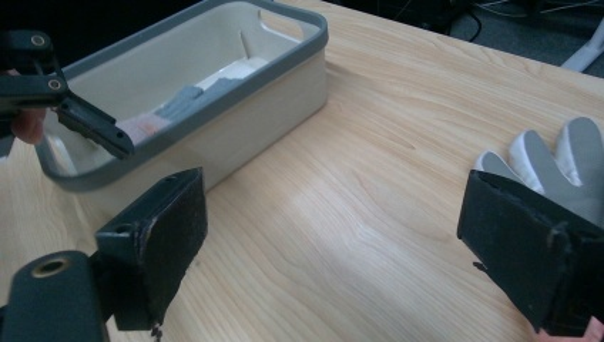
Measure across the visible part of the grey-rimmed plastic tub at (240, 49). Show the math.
Physical size: about 24.5 cm
Opposite edges: (45, 172), (326, 36)
Size in the image = sqrt((326 - 45)^2 + (172 - 36)^2) = 312 px
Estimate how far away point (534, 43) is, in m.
1.296
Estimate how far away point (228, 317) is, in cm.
21.8
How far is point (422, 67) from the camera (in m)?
0.365
